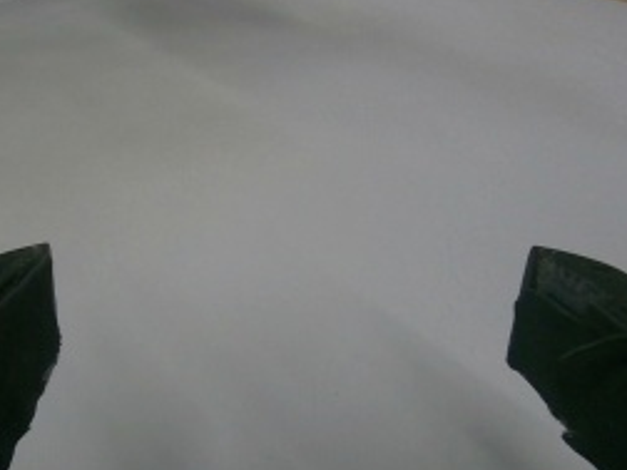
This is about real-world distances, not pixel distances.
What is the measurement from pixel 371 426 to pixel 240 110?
0.164 m

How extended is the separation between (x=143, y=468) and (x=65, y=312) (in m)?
0.061

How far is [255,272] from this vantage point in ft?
0.620

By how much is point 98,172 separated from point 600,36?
0.931 ft

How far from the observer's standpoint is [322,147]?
0.243m

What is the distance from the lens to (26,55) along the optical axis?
0.951 ft

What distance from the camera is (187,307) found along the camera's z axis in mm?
176

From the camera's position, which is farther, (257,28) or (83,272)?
(257,28)

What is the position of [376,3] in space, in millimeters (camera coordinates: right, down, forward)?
(39, -147, 354)

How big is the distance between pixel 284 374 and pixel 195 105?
0.154 metres

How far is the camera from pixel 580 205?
22.6 cm

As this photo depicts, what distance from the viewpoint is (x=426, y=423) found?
0.155 m

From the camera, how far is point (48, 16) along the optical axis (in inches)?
12.87

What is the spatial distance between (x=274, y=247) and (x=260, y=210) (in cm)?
2.1

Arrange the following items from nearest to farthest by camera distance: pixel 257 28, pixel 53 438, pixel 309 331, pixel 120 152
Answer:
pixel 53 438 → pixel 309 331 → pixel 120 152 → pixel 257 28

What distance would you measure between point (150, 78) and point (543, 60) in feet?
0.681

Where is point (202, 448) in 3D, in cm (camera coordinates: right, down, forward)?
(-3.0, 5.8, 14.3)

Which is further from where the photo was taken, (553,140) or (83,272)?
(553,140)

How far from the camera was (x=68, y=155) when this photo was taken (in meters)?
0.228

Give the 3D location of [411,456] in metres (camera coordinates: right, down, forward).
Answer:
(0.025, 0.059, 0.148)

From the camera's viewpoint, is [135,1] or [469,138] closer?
[469,138]

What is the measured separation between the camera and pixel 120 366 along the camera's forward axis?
0.517ft

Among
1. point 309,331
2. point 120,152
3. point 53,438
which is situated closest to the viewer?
point 53,438
